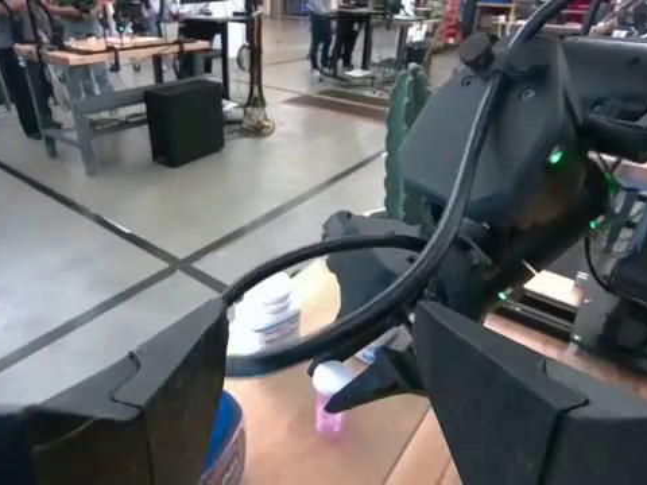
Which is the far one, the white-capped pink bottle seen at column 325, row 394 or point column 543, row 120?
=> It would be the white-capped pink bottle seen at column 325, row 394.
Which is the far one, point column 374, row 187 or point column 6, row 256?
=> It would be point column 374, row 187.
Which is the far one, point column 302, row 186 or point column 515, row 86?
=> It would be point column 302, row 186.
